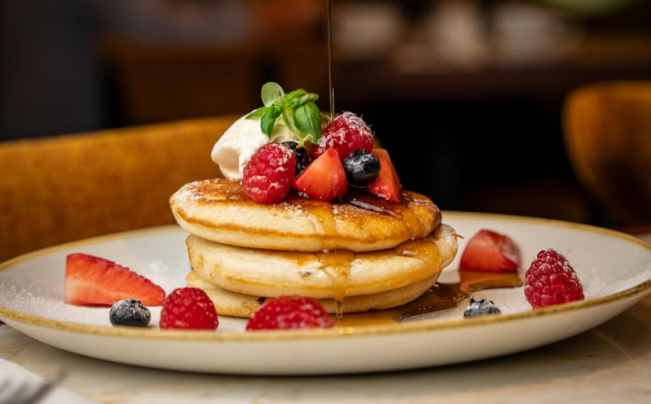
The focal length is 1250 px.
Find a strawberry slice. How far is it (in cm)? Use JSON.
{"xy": [107, 283], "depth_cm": 48.0}
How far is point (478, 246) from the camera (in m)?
0.527
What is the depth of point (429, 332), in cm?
36.7
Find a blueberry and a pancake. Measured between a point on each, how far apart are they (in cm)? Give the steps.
Blueberry: pixel (129, 313), depth: about 44.0 cm
Pancake: pixel (301, 219), depth: about 44.3 cm
Gap in the image plane: about 6.8 cm
Depth gap = 44.3 - 44.0 = 0.3 cm
Distance = sqrt(gap in the image plane^2 + depth gap^2) = sqrt(6.8^2 + 0.3^2) = 6.8 cm
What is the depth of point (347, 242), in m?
0.443
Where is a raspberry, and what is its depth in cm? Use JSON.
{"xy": [290, 314], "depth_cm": 38.9}
